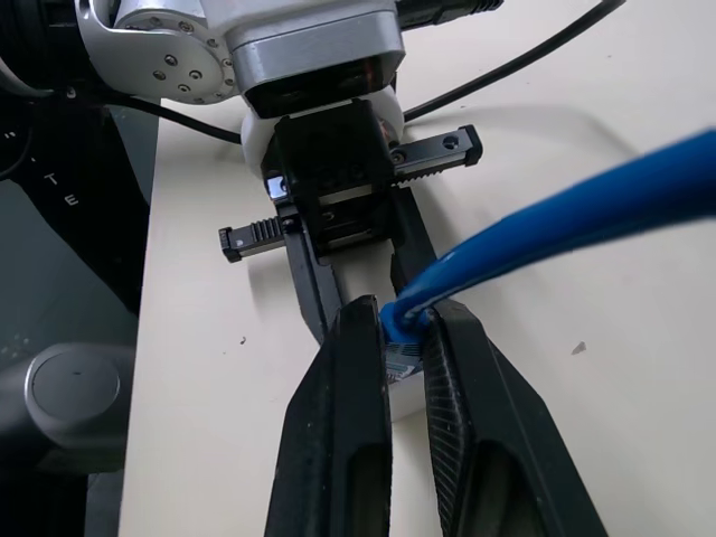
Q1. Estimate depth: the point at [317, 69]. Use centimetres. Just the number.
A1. 9.9

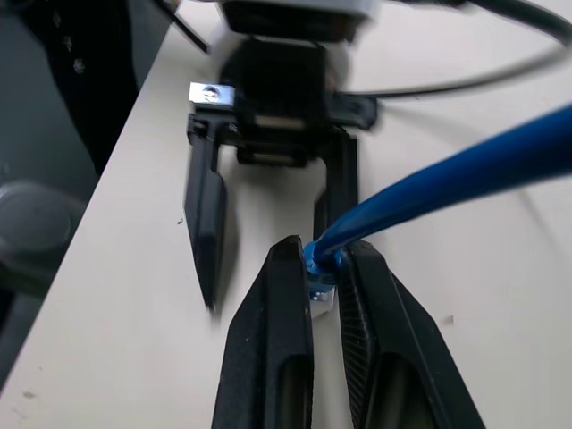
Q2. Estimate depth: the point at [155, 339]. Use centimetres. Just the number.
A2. 13.4

